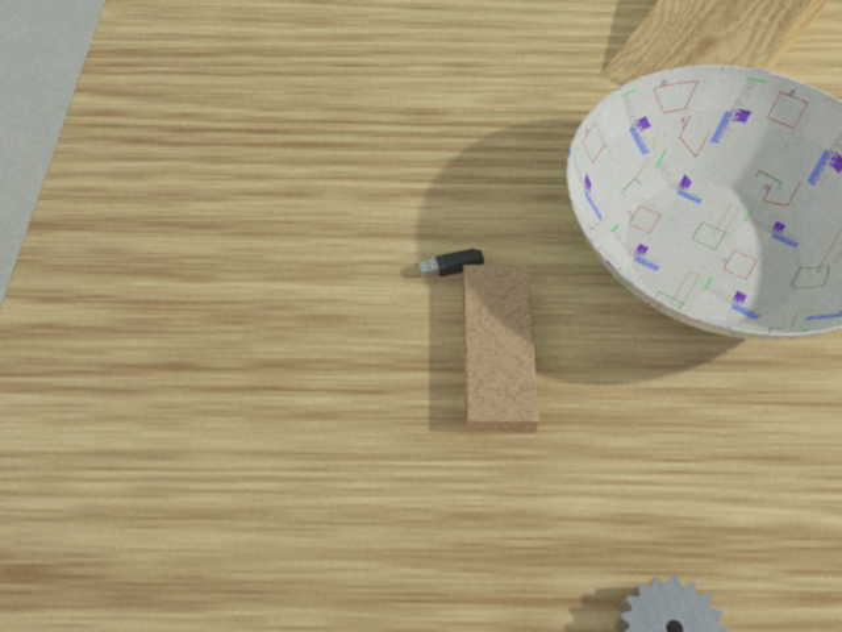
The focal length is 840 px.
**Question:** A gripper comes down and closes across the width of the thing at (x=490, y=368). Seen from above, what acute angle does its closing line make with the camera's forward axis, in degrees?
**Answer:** 89

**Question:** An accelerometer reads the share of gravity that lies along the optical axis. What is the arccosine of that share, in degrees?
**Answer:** 33

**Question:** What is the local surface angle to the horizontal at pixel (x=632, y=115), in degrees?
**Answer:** 57

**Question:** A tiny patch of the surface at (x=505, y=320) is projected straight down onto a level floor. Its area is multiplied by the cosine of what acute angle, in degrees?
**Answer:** 0

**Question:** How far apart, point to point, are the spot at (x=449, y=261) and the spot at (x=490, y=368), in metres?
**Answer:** 0.086

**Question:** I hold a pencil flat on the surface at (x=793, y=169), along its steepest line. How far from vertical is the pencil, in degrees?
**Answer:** 42

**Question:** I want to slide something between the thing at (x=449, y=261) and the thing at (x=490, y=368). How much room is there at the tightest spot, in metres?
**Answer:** 0.004

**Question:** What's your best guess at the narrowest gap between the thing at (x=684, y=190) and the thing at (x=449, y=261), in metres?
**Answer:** 0.069

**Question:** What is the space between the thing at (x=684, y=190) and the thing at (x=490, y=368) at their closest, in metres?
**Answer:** 0.044

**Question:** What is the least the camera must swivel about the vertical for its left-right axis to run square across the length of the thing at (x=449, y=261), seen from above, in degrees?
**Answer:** 75

